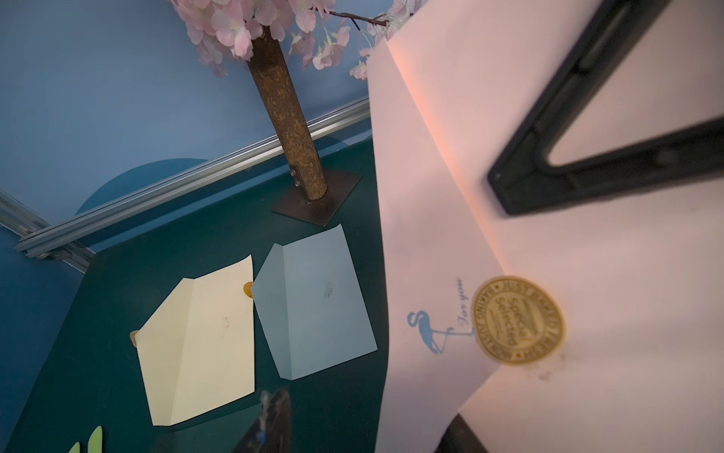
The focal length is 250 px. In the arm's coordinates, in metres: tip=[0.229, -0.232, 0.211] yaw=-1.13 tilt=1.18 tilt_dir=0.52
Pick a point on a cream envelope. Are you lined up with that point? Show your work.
Cream envelope: pixel (194, 340)
Spot straight below the gripper: (398, 442)
Offset right in the image: about -0.282 m
Offset up in the image: about 0.117 m
Image right, in the arm's axes = (cos(yaw), sin(yaw)) = (cos(-1.13), sin(-1.13)) = (0.427, -0.904)
Image up, in the arm's axes = (-sin(yaw), cos(yaw)) = (0.904, 0.427)
Move = offset right * image right + offset up * image up = -0.282 * (0.427, -0.904) + 0.117 * (0.904, 0.427) = (-0.015, 0.305) m
Target = tip + move = (0.229, -0.232) + (-0.015, 0.305) = (0.214, 0.073) m
Distance to move = sqrt((-0.015)^2 + 0.305^2) = 0.305 m
Lined up (within 0.02 m)? 0.305 >= 0.02, so no
